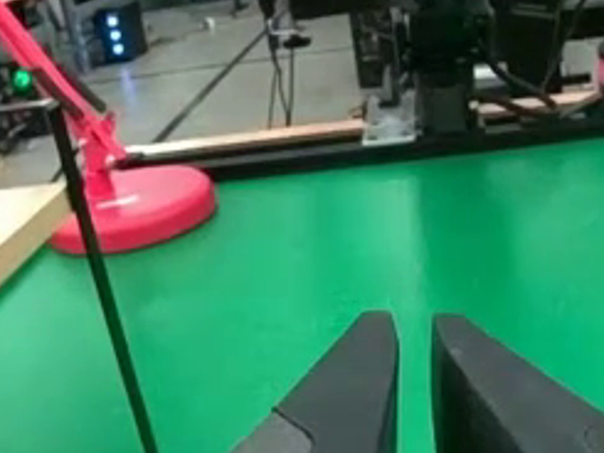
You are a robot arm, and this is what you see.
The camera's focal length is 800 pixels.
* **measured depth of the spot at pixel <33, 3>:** 497.6 centimetres
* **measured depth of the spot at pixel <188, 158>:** 86.3 centimetres
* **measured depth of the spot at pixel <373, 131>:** 80.9 centimetres
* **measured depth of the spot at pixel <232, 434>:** 41.4 centimetres
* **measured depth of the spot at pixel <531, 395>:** 7.8 centimetres
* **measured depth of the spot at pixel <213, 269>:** 61.4 centimetres
